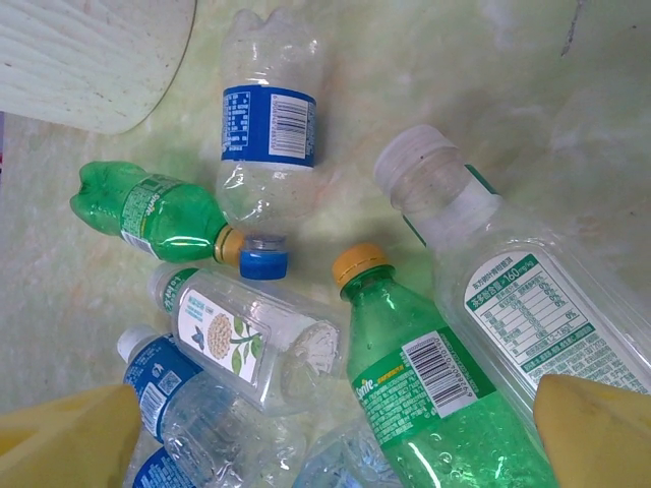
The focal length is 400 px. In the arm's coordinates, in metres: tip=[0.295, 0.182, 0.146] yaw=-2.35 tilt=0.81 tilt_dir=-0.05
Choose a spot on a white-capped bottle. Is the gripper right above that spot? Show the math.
White-capped bottle: at (534, 309)
Going straight down, the gripper lands at: (453, 354)
Gap right in the picture ≈ 0.033 m
Gap up in the picture ≈ 0.019 m
Picture right, in the arm's axes = (cos(yaw), sin(yaw)) = (cos(-2.35), sin(-2.35)) = (-0.703, -0.711)
Picture up, in the arm's axes = (-sin(yaw), cos(yaw)) = (0.711, -0.703)
Move = gap right · picture right + gap up · picture up = 0.033 · (-0.703, -0.711) + 0.019 · (0.711, -0.703) = (-0.010, -0.037) m
New position = tip + move = (0.295, 0.182) + (-0.010, -0.037) = (0.285, 0.145) m
Distance to move = √((-0.010)² + (-0.037)²) = 0.038 m
Lined up (within 0.02 m)? 0.038 ≥ 0.02, so no
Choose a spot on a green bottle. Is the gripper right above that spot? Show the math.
Green bottle: at (168, 218)
Going straight down, the gripper lands at: (453, 354)
Gap right in the picture ≈ -0.188 m
Gap up in the picture ≈ 0.081 m
Picture right, in the arm's axes = (cos(yaw), sin(yaw)) = (cos(-2.35), sin(-2.35)) = (-0.703, -0.711)
Picture up, in the arm's axes = (-sin(yaw), cos(yaw)) = (0.711, -0.703)
Move = gap right · picture right + gap up · picture up = -0.188 · (-0.703, -0.711) + 0.081 · (0.711, -0.703) = (0.190, 0.077) m
New position = tip + move = (0.295, 0.182) + (0.190, 0.077) = (0.485, 0.259) m
Distance to move = √(0.190² + 0.077²) = 0.205 m
Lined up (within 0.02 m)? 0.205 ≥ 0.02, so no
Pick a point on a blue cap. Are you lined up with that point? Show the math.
Blue cap: at (258, 264)
Going straight down, the gripper lands at: (453, 354)
Gap right in the picture ≈ -0.119 m
Gap up in the picture ≈ 0.045 m
Picture right, in the arm's axes = (cos(yaw), sin(yaw)) = (cos(-2.35), sin(-2.35)) = (-0.703, -0.711)
Picture up, in the arm's axes = (-sin(yaw), cos(yaw)) = (0.711, -0.703)
Move = gap right · picture right + gap up · picture up = -0.119 · (-0.703, -0.711) + 0.045 · (0.711, -0.703) = (0.116, 0.053) m
New position = tip + move = (0.295, 0.182) + (0.116, 0.053) = (0.411, 0.235) m
Distance to move = √(0.116² + 0.053²) = 0.128 m
Lined up (within 0.02 m)? 0.128 ≥ 0.02, so no
